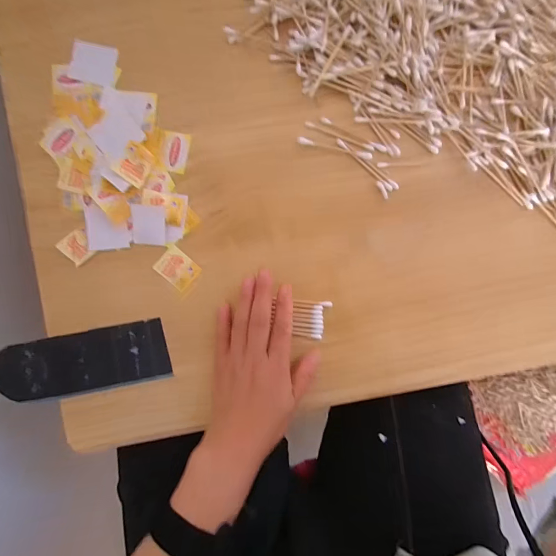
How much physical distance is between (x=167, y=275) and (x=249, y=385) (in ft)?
0.435

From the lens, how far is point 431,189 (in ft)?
1.039

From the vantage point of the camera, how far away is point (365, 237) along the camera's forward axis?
31.7 centimetres

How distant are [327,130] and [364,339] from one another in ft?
0.686

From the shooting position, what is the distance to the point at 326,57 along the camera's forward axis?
302mm

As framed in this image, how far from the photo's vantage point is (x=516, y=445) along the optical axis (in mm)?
840

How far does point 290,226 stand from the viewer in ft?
1.041

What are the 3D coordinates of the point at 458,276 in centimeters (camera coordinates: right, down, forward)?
(18.0, -0.1, 32.0)

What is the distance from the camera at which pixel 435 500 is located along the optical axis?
303mm

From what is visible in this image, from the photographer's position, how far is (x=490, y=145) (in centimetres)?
31.4

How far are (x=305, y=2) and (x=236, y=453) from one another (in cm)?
41.6

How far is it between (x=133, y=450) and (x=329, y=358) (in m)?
0.242

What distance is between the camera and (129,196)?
0.309 metres

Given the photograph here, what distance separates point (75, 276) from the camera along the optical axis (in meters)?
0.314

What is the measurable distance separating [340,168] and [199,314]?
0.200m

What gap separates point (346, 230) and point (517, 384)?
75.6cm

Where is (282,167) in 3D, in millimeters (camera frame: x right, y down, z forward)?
(4, -107, 313)

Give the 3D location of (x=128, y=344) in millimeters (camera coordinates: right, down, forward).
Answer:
(-147, 65, 317)
